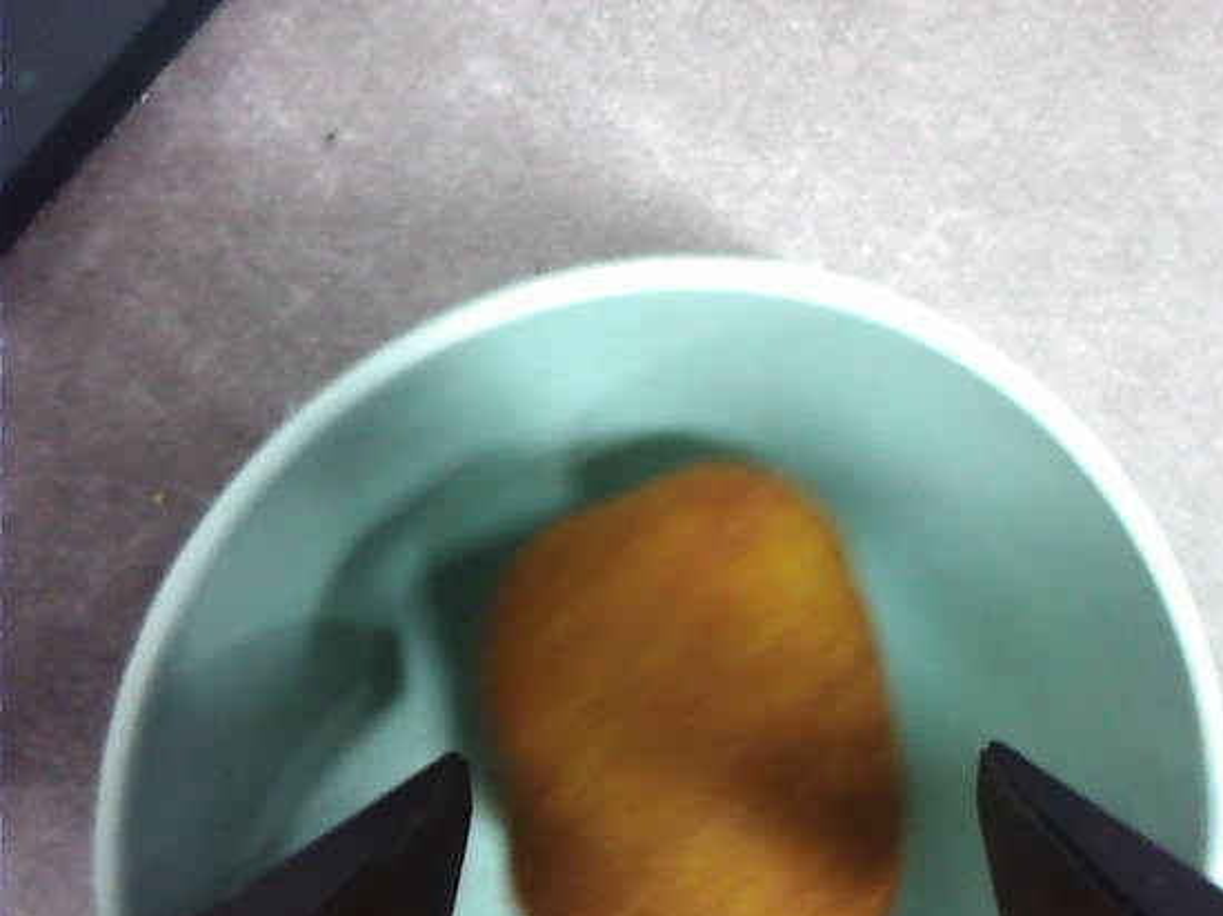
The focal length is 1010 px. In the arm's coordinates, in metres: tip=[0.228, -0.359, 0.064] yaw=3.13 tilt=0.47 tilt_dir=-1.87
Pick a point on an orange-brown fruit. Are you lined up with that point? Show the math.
Orange-brown fruit: pixel (688, 734)
Spot straight below the gripper: (736, 777)
Gap right in the picture ≈ -0.006 m
Gap up in the picture ≈ 0.006 m
Picture right, in the arm's axes = (cos(yaw), sin(yaw)) = (cos(3.13), sin(3.13)) = (-1.000, 0.012)
Picture up, in the arm's axes = (-sin(yaw), cos(yaw)) = (-0.012, -1.000)
Move = gap right · picture right + gap up · picture up = -0.006 · (-1.000, 0.012) + 0.006 · (-0.012, -1.000) = (0.006, -0.006) m
Goal = tip + move = (0.228, -0.359) + (0.006, -0.006) = (0.234, -0.365) m
Length of the move = √(0.006² + (-0.006)²) = 0.008 m
Lined up (within 0.02 m)? 0.008 < 0.02, so yes
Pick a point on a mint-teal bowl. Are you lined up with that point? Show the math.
Mint-teal bowl: pixel (1068, 510)
Spot straight below the gripper: (736, 777)
Gap right in the picture ≈ 0.039 m
Gap up in the picture ≈ 0.032 m
Picture right, in the arm's axes = (cos(yaw), sin(yaw)) = (cos(3.13), sin(3.13)) = (-1.000, 0.012)
Picture up, in the arm's axes = (-sin(yaw), cos(yaw)) = (-0.012, -1.000)
Move = gap right · picture right + gap up · picture up = 0.039 · (-1.000, 0.012) + 0.032 · (-0.012, -1.000) = (-0.039, -0.032) m
Goal = tip + move = (0.228, -0.359) + (-0.039, -0.032) = (0.189, -0.391) m
Length of the move = √((-0.039)² + (-0.032)²) = 0.050 m
Lined up (within 0.02 m)? 0.050 ≥ 0.02, so no
